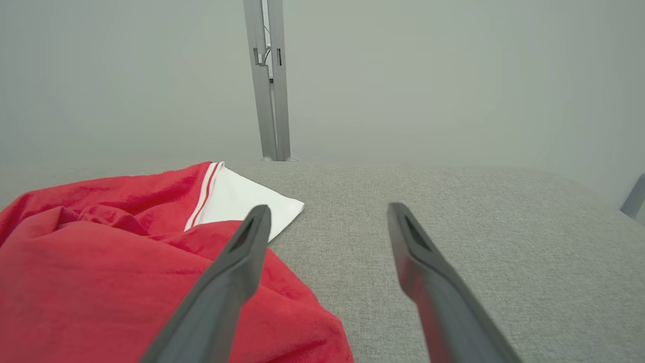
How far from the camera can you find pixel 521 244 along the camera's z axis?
0.29m

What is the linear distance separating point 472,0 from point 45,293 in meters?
0.77

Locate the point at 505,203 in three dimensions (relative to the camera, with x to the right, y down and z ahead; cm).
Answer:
(22.4, 2.7, 35.8)

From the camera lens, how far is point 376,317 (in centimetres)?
21.5

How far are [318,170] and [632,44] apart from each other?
0.76 m

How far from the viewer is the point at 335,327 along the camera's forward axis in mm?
176

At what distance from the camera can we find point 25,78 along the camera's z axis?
0.70 m

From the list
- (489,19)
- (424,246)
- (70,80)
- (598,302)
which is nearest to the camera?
(424,246)

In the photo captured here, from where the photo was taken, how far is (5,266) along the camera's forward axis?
171 millimetres

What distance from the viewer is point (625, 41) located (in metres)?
0.61

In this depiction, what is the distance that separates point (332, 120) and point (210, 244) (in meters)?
0.56

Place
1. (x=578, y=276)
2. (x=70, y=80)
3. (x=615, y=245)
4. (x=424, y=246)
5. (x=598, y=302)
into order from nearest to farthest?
(x=424, y=246)
(x=598, y=302)
(x=578, y=276)
(x=615, y=245)
(x=70, y=80)

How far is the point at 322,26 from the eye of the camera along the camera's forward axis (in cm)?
62.8

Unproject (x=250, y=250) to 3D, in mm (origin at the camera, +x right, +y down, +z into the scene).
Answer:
(-21, 20, 84)

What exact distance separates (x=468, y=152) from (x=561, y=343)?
2.023 ft

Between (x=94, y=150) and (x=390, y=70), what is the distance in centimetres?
81.4

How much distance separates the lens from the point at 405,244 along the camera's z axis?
0.09 m

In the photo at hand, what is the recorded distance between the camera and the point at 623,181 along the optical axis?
2.524 feet

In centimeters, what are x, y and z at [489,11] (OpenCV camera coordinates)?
(34.2, -34.7, 60.0)

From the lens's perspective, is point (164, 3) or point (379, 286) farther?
point (164, 3)

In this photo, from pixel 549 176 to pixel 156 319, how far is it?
0.51m

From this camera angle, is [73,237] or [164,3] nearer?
[73,237]

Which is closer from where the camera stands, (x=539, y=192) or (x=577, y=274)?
(x=577, y=274)
